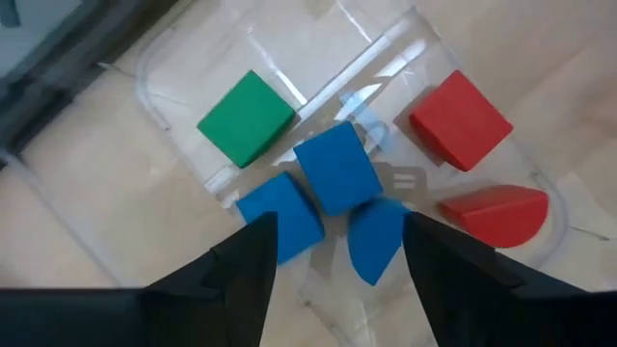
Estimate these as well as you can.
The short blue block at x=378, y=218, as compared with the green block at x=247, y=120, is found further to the right in the image.
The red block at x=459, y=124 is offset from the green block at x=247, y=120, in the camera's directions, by 10.1cm right, 0.3cm down and 0.7cm back.
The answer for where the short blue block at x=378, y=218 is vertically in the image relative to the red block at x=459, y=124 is down.
